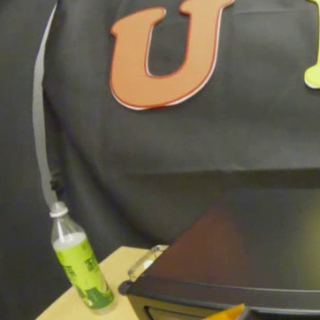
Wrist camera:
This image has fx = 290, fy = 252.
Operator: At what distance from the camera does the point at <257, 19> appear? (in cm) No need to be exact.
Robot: 51
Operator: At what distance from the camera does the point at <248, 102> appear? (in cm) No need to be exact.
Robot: 51
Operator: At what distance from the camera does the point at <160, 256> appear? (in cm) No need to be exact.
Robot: 22
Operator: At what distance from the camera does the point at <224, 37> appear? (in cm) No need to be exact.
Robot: 54
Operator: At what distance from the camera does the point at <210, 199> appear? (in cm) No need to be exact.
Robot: 55
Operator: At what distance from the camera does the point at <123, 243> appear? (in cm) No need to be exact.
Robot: 71
